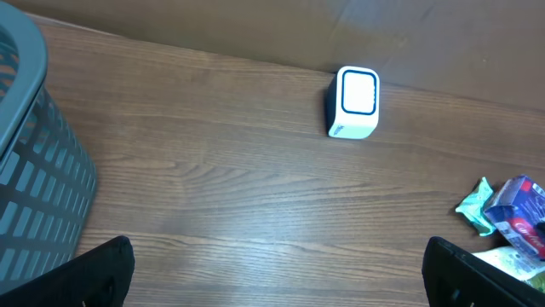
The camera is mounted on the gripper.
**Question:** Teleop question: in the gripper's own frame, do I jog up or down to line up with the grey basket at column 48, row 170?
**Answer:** down

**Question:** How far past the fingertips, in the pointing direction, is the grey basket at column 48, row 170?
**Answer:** roughly 17.8 cm

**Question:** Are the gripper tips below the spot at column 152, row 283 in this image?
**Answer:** no

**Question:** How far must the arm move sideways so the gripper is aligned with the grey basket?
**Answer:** left by 23.6 cm

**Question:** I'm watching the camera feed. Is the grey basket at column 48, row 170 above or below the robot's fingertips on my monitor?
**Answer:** above

